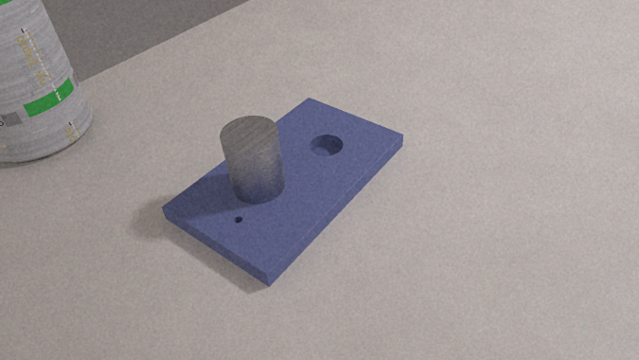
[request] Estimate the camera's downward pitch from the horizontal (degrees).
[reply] 43
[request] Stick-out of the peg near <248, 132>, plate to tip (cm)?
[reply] 4
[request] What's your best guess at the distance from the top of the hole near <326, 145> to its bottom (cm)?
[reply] 1
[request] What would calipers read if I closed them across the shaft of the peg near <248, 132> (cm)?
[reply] 3
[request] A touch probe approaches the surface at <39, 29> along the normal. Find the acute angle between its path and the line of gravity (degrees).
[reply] 90
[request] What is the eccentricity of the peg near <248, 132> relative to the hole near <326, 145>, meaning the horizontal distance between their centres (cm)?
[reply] 5
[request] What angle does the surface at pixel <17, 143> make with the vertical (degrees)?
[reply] 0
